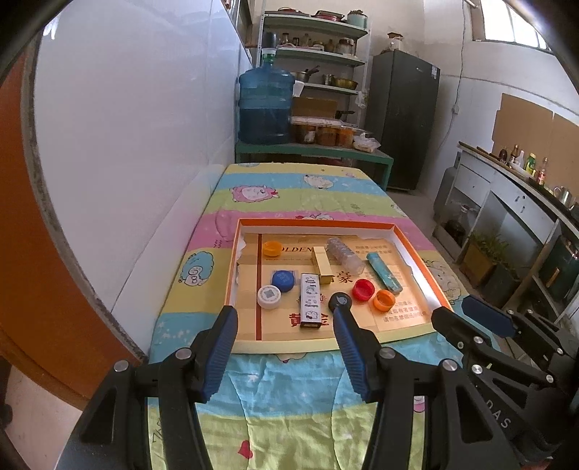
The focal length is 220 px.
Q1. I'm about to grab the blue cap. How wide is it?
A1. 3.0 centimetres

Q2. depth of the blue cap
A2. 28.9 centimetres

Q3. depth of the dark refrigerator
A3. 135.7 centimetres

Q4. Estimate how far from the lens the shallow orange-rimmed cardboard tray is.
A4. 24.6 centimetres

